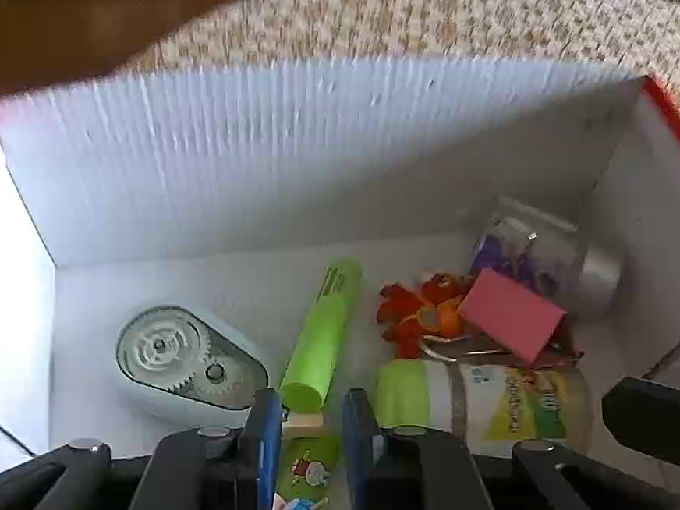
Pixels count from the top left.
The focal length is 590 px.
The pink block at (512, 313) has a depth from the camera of 22.8 cm.
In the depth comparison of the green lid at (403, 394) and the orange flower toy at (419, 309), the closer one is the green lid.
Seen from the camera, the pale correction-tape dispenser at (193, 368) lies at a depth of 22.6 cm.
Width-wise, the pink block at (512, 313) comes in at 2.6 cm.
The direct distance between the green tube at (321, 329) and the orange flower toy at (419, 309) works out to 5.2 cm.
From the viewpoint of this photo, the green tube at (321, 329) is 22.6 cm away.
